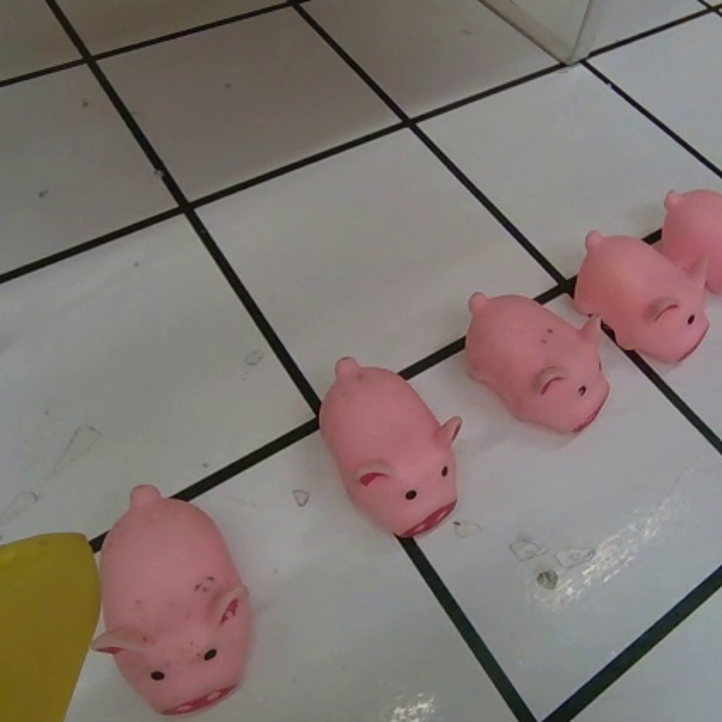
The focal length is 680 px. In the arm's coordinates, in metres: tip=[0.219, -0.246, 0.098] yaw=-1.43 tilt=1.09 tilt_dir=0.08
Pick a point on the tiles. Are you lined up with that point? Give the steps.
Tiles: at (296, 550)
Going straight down, the gripper lands at: (369, 674)
Offset right in the image ≈ -0.021 m
Offset up in the image ≈ 0.030 m
Image right, in the arm's axes = (cos(yaw), sin(yaw)) = (cos(-1.43), sin(-1.43)) = (0.140, -0.990)
Image up, in the arm's axes = (-sin(yaw), cos(yaw)) = (0.990, 0.140)
Move = offset right * image right + offset up * image up = -0.021 * (0.140, -0.990) + 0.030 * (0.990, 0.140) = (0.027, 0.025) m
New position = tip + move = (0.219, -0.246) + (0.027, 0.025) = (0.246, -0.221) m
Length of the move = sqrt(0.027^2 + 0.025^2) = 0.037 m
Lined up (within 0.02 m)? 0.037 >= 0.02, so no
